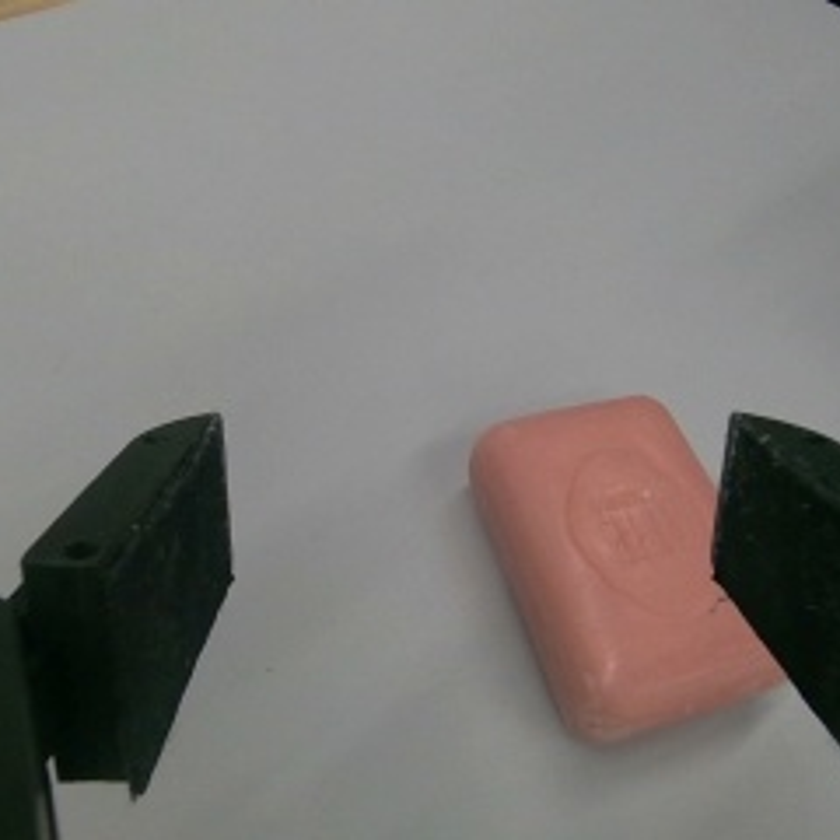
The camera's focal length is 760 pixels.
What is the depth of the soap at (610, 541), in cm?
17.1
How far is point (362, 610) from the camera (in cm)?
18.7
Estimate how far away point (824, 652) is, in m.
0.080
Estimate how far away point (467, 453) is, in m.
0.215
